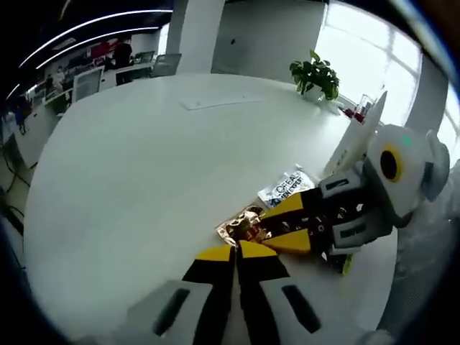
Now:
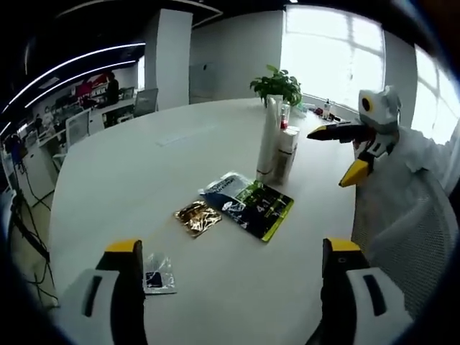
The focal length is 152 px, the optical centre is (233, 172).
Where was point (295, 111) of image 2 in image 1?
[330, 106]
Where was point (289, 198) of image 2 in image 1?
hidden
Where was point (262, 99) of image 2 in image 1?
[301, 85]
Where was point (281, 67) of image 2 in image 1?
hidden
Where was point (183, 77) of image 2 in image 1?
[209, 48]
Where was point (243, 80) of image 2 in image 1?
[274, 62]
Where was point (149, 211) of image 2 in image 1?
[168, 219]
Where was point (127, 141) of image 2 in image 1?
[141, 99]
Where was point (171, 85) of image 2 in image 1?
[195, 54]
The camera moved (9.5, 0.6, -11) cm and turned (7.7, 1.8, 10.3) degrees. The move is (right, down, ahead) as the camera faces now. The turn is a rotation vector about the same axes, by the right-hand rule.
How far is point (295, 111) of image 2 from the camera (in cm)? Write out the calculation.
Match in image 1: (330, 106)
Lens distortion: too large to triangulate
Estimated depth ≈ 99.7 cm
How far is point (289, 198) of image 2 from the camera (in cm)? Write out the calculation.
Match in image 1: hidden, so can't triangulate
Estimated depth ≈ 28.7 cm
